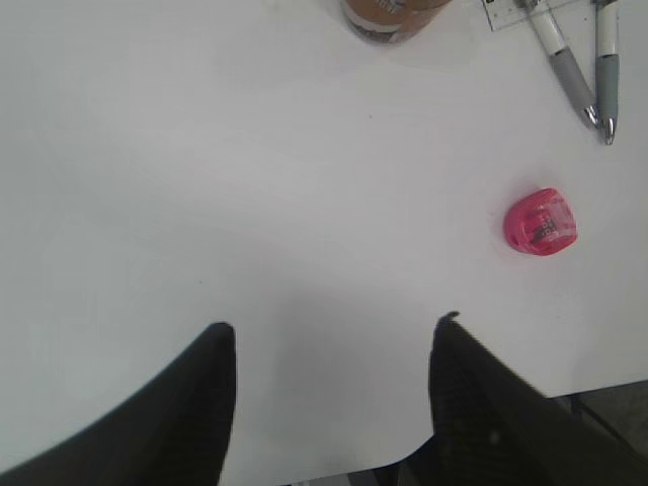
Query: From the camera, how far is the pink sharpener in mm? Tell me briefly.
Result: Close to 310 millimetres.
Query: How far should the jaws open to grab the pink sharpener in mm? Tell me briefly.
Result: Something like 42 millimetres.
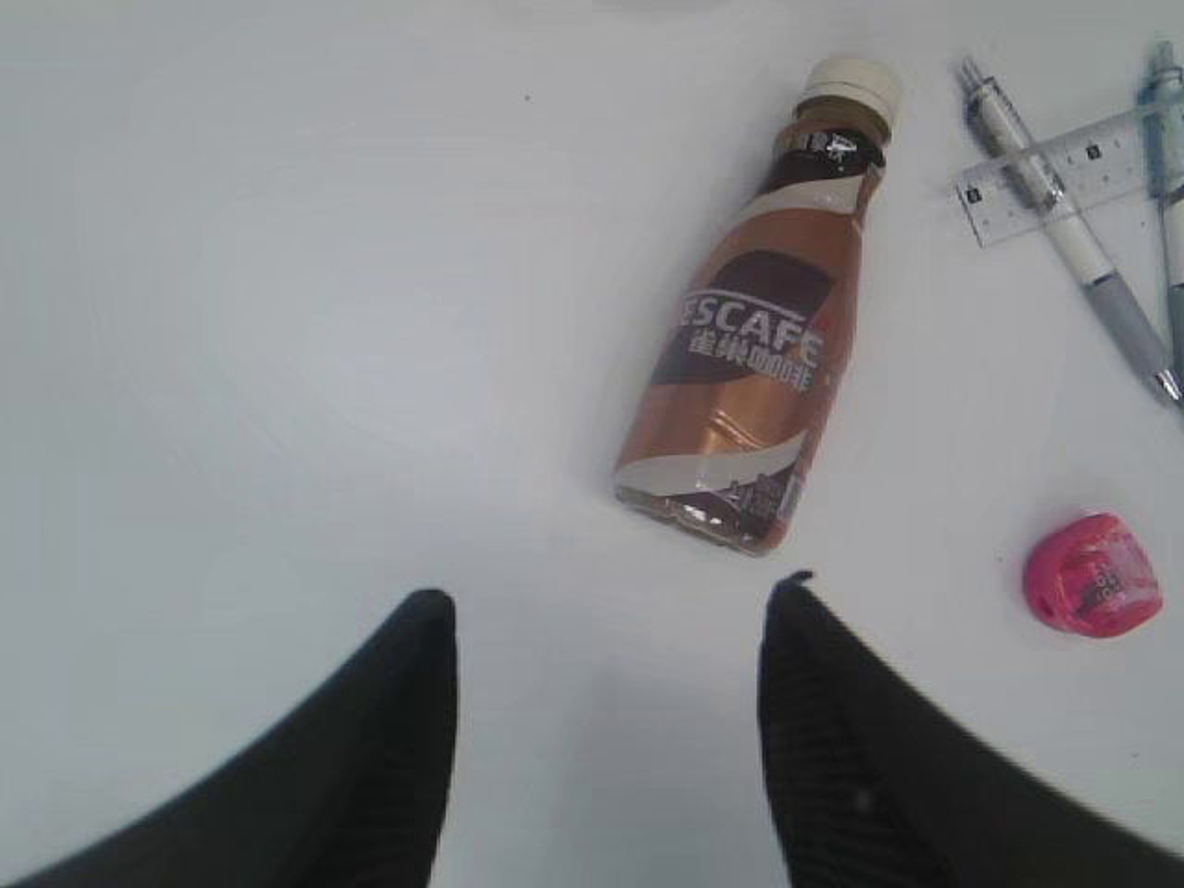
Query: From the camera, how far is the bottle in mm? Tell me briefly.
Result: Close to 268 millimetres.
Query: How far should the jaws open to grab the bottle in mm? Tell me briefly.
Result: Something like 53 millimetres.
